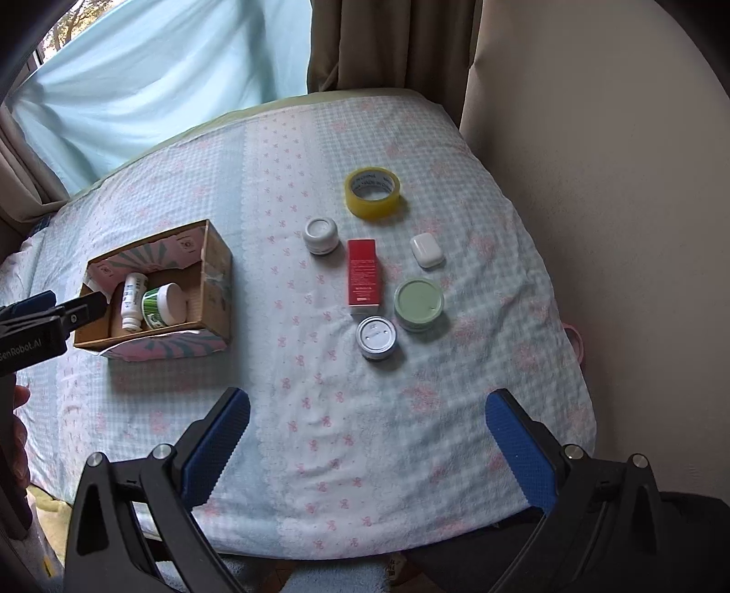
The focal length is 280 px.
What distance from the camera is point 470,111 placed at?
673 millimetres

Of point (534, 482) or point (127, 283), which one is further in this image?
point (127, 283)

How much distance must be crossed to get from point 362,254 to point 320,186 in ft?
0.635

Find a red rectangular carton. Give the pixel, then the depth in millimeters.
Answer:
[363, 278], 382 millimeters

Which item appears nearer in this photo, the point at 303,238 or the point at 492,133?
the point at 303,238

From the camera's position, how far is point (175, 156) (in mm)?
538

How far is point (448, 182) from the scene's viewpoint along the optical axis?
485mm

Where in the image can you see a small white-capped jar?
[321, 235]

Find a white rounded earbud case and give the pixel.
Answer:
(427,250)

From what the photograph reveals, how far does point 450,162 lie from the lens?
509 mm

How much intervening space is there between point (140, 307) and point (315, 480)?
0.401m

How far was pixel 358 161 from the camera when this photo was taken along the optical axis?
50.3 cm

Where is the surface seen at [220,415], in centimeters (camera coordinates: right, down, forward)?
(-5.4, 3.9, 9.0)

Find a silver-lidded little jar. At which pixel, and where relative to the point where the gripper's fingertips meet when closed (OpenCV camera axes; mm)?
(377, 339), offset (14, -2, 223)

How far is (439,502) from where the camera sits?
300 millimetres

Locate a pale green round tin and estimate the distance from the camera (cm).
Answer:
(419, 303), 36.6 cm

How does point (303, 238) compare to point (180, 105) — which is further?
point (180, 105)

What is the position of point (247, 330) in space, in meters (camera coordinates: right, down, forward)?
(-0.176, 0.027, 0.396)

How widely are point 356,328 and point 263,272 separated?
0.178m

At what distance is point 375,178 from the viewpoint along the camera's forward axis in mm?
464

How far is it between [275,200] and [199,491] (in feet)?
1.633

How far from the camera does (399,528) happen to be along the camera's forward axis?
28.7cm
